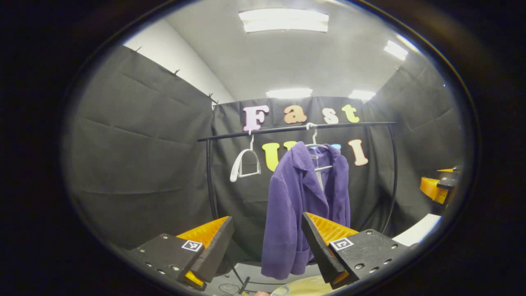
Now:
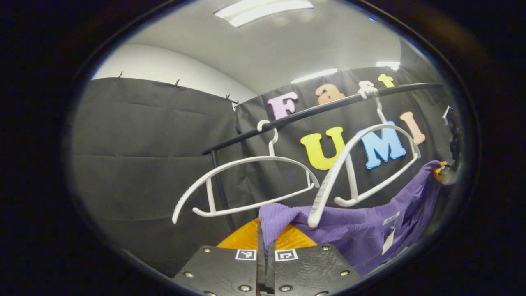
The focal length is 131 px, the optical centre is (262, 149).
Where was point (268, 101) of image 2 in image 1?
[244, 108]
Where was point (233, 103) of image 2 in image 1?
[213, 102]
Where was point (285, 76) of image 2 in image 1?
[264, 88]
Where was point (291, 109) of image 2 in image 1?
[261, 120]
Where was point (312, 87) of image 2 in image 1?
[283, 105]
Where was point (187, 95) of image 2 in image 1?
[180, 85]
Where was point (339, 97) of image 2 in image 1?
[301, 118]
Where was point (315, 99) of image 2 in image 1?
[282, 116]
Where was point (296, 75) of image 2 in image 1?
[274, 88]
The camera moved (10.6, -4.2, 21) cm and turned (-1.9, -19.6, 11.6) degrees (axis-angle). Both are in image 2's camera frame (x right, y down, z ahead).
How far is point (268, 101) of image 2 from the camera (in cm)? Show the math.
Same point in image 1: (244, 108)
Lens distortion: too large to triangulate
Depth ≈ 112.5 cm
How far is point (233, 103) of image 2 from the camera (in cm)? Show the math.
Same point in image 1: (213, 102)
Lens distortion: too large to triangulate
Depth ≈ 133.8 cm
